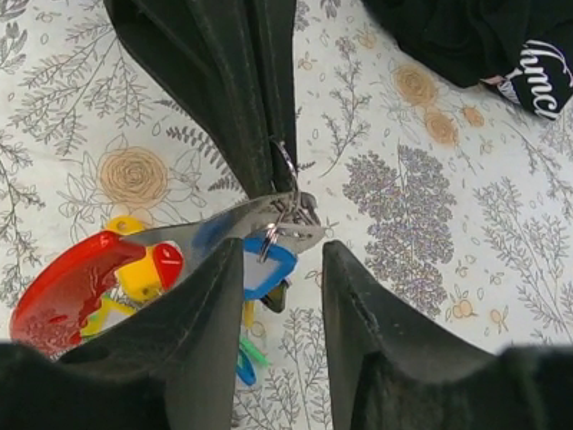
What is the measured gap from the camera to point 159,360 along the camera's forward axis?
7.3 cm

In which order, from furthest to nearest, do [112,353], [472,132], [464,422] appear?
1. [472,132]
2. [112,353]
3. [464,422]

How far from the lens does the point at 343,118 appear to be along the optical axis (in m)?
0.400

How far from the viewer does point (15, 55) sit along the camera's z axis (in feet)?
1.072

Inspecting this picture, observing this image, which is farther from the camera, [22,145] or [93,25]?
[93,25]

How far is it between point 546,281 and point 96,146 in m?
0.322

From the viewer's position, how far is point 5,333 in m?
0.270

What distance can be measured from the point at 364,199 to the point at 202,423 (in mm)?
305

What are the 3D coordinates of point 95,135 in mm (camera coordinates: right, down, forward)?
(-112, -47, 326)

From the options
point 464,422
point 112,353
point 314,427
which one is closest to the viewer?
point 464,422

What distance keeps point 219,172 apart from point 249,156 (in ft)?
0.626

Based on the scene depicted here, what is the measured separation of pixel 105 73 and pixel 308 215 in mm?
226

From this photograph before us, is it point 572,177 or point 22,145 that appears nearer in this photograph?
point 22,145

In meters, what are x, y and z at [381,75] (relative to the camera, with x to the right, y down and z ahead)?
(0.074, -0.109, 0.432)

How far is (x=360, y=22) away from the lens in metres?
0.447

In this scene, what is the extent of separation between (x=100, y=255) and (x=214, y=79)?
5.8 centimetres

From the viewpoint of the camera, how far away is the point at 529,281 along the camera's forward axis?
1.319 ft

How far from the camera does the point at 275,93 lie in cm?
15.4

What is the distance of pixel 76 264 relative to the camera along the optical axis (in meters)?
0.157

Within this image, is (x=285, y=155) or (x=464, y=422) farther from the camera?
(x=285, y=155)

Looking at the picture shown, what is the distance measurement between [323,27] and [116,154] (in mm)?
197

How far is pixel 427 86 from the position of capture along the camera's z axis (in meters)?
0.445

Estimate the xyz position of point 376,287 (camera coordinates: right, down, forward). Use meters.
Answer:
(0.017, 0.014, 0.110)
